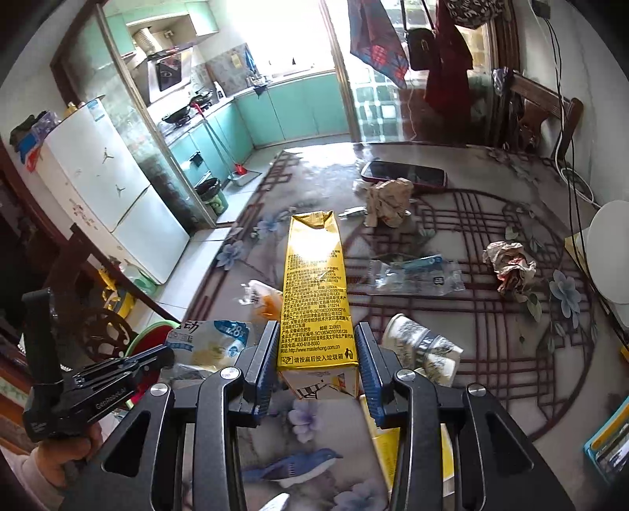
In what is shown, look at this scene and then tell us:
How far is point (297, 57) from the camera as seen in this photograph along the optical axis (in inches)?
78.55

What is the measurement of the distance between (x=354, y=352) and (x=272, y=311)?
21.8 centimetres

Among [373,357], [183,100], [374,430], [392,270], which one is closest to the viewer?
[373,357]

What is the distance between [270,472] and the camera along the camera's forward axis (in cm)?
19.5

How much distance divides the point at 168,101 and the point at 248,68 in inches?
42.80

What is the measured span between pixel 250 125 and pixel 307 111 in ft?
2.310

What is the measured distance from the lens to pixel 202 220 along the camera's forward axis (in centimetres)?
184.1

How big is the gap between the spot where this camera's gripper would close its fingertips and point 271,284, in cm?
24.0

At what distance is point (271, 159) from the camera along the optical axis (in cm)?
237.2

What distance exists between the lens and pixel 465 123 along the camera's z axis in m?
0.778

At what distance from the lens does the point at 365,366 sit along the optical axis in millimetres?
90

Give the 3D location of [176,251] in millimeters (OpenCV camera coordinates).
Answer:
(-1107, -110, 1712)

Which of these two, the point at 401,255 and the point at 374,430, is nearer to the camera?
the point at 374,430

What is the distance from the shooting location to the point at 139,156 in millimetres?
1368

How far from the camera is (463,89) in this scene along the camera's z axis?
633 mm

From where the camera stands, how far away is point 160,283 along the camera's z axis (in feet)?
5.215

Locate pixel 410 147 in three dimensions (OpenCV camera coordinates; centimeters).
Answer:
(23.2, -28.7, 51.0)

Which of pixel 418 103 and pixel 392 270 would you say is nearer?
pixel 392 270

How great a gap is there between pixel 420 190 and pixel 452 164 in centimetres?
13.6

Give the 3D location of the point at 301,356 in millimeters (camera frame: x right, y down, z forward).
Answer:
(-6, 40, 101)

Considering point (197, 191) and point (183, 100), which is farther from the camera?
point (183, 100)

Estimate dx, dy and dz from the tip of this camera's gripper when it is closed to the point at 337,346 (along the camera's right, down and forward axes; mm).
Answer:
(9, -1, -28)

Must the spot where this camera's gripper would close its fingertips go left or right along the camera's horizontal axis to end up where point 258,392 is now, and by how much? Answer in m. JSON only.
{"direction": "left", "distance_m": 0.020}

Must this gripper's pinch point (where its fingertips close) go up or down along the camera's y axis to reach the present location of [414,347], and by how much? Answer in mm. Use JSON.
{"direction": "down", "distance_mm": 42}

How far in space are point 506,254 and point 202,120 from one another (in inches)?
94.03

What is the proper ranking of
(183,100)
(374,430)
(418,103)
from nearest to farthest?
(374,430)
(418,103)
(183,100)

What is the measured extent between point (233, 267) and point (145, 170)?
1.782 m
